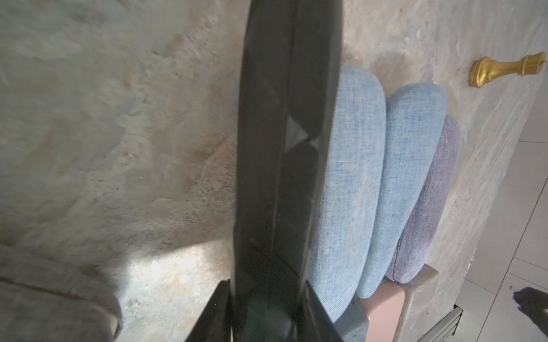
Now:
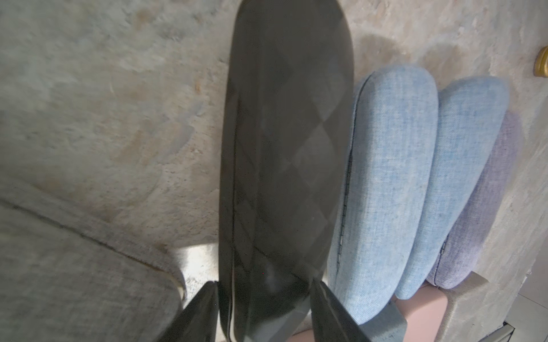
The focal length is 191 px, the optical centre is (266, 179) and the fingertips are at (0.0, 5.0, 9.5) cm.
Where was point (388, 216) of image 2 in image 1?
[344, 220]
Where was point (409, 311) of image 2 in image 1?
[370, 309]
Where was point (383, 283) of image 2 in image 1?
[344, 286]
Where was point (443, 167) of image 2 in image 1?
[394, 169]
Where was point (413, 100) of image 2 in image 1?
[362, 103]
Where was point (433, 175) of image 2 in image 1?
[385, 177]
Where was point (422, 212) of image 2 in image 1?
[377, 213]
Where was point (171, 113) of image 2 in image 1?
[94, 111]
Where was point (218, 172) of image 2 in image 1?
[160, 179]
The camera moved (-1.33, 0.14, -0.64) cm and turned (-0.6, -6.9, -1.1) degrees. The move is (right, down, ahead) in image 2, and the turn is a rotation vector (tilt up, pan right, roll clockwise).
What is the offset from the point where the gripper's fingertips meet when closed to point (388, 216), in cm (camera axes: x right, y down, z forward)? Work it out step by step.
Same point in image 1: (344, 220)
Lens distortion: small
Corrected for the turn = (344, 220) rotated by (0.6, 6.9, 1.1) degrees = (371, 222)
Parallax in x = 371 - 388 = -17 px
Pixels from centre = 371 - 266 = 105 px
Depth = (focal length · move right - pixels from centre · move ahead) / parallax = (191 · (-1.33) - 105 · (-0.64)) / (-17) = (-254.03 - (-67.2)) / (-17) = -186.83 / (-17) = 11.0 cm
Right of the camera = (x - centre x) · depth / focal length = (388 - 266) · 11.0 / 191 = 7.0 cm
Down from the camera = (y - centre y) · depth / focal length = (216 - 179) · 11.0 / 191 = 2.1 cm
Offset = (right, down, depth) - fingertips = (7.0, 2.1, 11.0) - (0.0, 5.0, 9.5) = (7.0, -2.9, 1.5) cm
If I closed now, would that point be between the fingertips? no
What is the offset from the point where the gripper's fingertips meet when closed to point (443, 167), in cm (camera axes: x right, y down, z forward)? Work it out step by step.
Same point in image 1: (394, 169)
Lens distortion: small, but non-square pixels can throw off triangulation
Depth by eye ≈ 11.4 cm
Right of the camera = (x - centre x) · depth / focal length = (443 - 266) · 11.4 / 191 = 10.6 cm
Down from the camera = (y - centre y) · depth / focal length = (167 - 179) · 11.4 / 191 = -0.7 cm
Offset = (right, down, depth) - fingertips = (10.6, -0.7, 11.4) - (0.0, 5.0, 9.5) = (10.6, -5.7, 1.9) cm
If I closed now, would that point be between the fingertips? no
